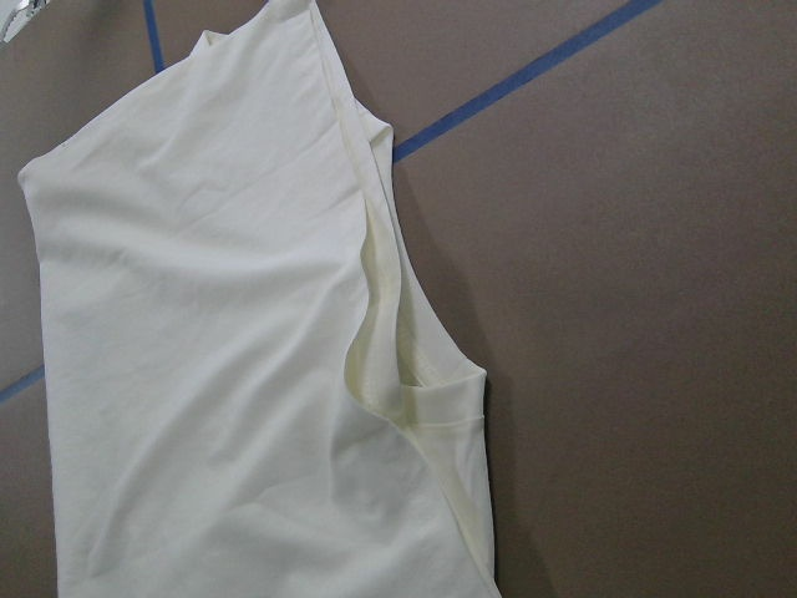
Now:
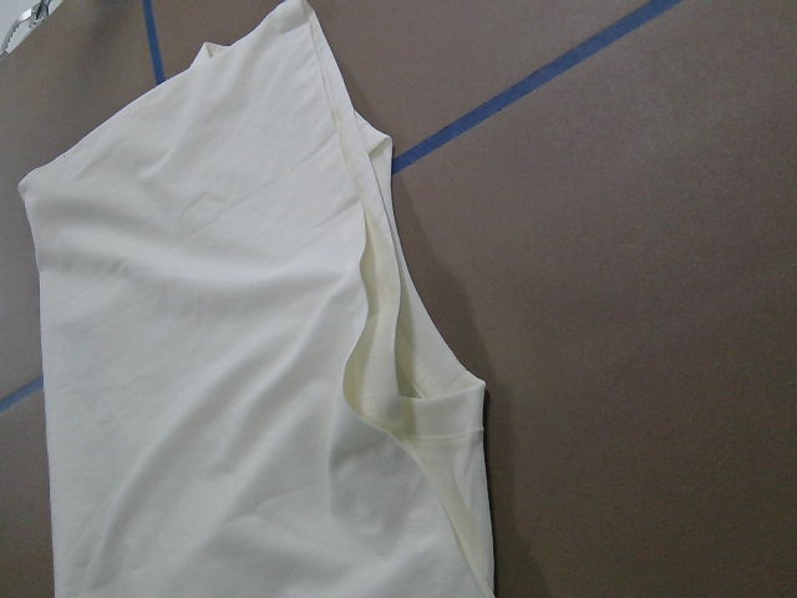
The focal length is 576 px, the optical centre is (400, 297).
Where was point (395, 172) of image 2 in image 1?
[396, 161]
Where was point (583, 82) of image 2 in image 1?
[585, 70]
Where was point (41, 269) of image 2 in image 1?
[41, 259]
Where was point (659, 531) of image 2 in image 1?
[659, 518]
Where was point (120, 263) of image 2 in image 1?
[120, 253]
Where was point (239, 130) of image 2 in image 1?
[239, 119]
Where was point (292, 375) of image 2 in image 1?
[292, 364]
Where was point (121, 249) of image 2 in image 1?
[121, 239]
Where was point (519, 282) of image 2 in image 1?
[520, 270]
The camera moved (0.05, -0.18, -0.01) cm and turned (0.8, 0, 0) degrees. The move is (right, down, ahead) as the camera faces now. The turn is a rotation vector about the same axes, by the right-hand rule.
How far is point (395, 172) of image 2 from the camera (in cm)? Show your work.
Match in image 1: (396, 161)
Lens distortion: small
Without the rotation = (396, 161) rotated by (-0.8, 0, 0) degrees = (396, 169)
Disparity in y = 169 - 172 = -3 px, too small to triangulate
Depth: about 35.4 cm
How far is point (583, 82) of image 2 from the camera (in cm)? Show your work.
Match in image 1: (585, 70)
Lens distortion: small
Without the rotation = (585, 70) rotated by (-0.8, 0, 0) degrees = (584, 79)
Disparity in y = 79 - 82 = -3 px, too small to triangulate
Depth: about 30.9 cm
